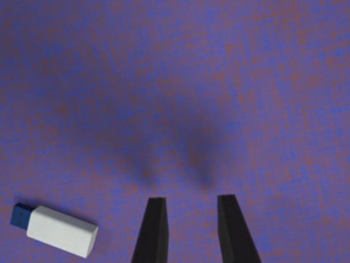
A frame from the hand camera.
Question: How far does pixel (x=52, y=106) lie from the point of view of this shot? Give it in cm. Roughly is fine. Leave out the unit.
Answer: 15

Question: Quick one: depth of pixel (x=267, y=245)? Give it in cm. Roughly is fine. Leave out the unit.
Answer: 15

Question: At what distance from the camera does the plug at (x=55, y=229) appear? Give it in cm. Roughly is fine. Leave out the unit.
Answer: 15

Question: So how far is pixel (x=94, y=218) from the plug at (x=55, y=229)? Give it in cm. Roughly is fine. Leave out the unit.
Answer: 2

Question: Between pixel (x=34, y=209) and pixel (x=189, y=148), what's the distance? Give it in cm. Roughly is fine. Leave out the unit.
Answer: 9

